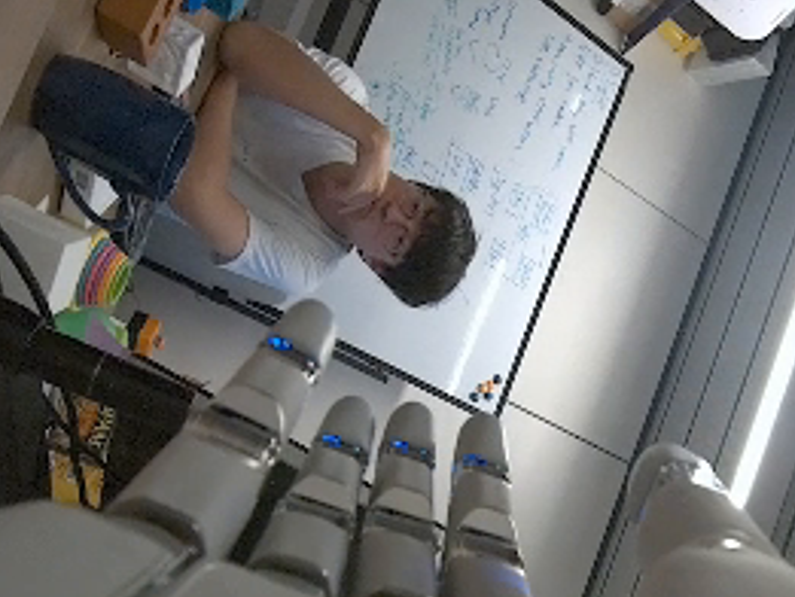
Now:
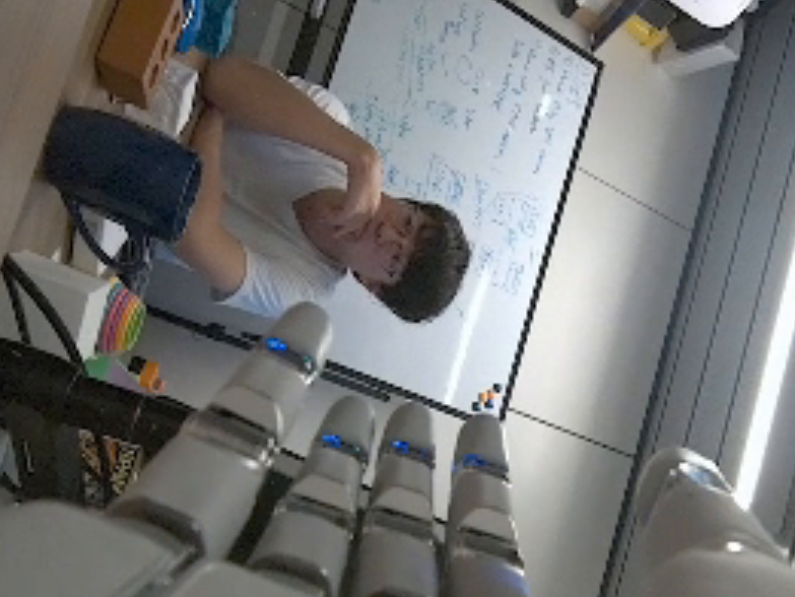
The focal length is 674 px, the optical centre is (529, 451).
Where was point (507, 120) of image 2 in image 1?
[530, 113]
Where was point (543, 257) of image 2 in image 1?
[555, 254]
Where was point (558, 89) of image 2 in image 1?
[585, 87]
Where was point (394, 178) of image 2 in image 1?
[410, 159]
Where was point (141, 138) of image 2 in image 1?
[136, 95]
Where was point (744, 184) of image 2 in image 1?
[764, 201]
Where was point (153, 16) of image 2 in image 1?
out of view
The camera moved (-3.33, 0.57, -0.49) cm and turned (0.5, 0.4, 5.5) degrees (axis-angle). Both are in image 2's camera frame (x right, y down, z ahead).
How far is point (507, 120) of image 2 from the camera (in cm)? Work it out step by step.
Match in image 1: (530, 113)
Lens distortion: small, but non-square pixels can throw off triangulation
Estimated depth ~ 215.1 cm
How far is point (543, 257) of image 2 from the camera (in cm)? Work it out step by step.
Match in image 1: (555, 254)
Lens distortion: small, but non-square pixels can throw off triangulation
Estimated depth ~ 222.0 cm
